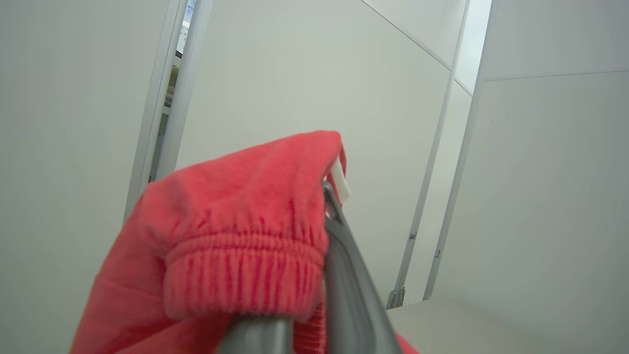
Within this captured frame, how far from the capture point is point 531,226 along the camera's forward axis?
75.6 cm

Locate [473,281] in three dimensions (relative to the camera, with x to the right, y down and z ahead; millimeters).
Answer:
(590, 389, 861)

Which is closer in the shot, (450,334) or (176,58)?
(176,58)

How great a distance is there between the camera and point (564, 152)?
71.9 cm

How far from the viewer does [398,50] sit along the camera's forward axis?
34.89 inches

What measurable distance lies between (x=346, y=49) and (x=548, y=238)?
2.835 feet

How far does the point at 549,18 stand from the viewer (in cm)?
78.8

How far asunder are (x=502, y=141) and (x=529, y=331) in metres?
0.626

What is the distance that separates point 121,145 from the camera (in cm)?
47.2

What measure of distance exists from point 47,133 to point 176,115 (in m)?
0.216

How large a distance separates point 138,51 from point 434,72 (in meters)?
1.078

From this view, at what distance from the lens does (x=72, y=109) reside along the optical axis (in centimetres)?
41.7

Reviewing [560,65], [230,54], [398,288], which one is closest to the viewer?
[230,54]

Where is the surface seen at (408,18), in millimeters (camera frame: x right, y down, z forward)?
(342, -564, 848)

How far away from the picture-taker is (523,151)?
0.801 metres

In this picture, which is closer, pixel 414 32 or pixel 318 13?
pixel 318 13

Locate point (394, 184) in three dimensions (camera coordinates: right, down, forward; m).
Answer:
(0.352, 0.041, 1.040)

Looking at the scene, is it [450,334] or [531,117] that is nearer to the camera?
[450,334]

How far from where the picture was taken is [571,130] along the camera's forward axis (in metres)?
0.714

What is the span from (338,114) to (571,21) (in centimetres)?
84.6

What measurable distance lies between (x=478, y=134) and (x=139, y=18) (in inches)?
42.96

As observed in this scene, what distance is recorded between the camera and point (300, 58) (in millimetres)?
662

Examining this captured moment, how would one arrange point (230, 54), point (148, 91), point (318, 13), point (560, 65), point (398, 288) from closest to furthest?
1. point (148, 91)
2. point (230, 54)
3. point (318, 13)
4. point (560, 65)
5. point (398, 288)
